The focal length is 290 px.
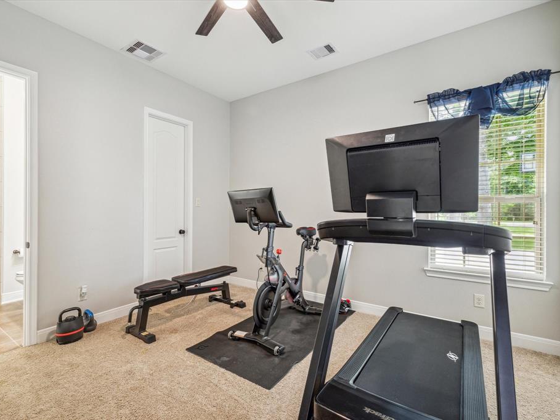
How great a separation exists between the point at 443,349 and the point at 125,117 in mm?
3598

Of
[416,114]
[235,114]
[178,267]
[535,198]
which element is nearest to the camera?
[535,198]

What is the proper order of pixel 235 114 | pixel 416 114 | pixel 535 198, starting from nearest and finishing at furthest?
pixel 535 198 → pixel 416 114 → pixel 235 114

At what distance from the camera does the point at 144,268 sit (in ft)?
11.1

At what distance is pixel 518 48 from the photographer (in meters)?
2.66

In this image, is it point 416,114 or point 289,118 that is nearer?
point 416,114

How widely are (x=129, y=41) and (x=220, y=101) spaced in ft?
5.58

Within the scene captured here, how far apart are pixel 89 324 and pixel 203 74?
313 centimetres

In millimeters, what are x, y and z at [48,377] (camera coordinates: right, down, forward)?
(-1644, 1185, 1993)

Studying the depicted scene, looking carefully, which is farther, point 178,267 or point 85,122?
point 178,267

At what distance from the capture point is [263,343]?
2.44 meters

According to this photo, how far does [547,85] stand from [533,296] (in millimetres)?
1761

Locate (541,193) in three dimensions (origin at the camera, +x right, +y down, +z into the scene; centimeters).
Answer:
(221, -14, 258)

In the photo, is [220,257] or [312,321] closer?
[312,321]

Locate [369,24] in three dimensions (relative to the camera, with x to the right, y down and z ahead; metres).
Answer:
(0.84, -1.75, 2.78)

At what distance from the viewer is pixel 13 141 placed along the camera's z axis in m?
3.68

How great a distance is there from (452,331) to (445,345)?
11.8 inches

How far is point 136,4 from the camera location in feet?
7.97

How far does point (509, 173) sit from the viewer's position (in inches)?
106

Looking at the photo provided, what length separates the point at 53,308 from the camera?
259cm

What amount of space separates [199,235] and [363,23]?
10.4 feet

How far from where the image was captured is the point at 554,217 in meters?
2.51

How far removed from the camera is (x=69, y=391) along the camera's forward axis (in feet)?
6.07
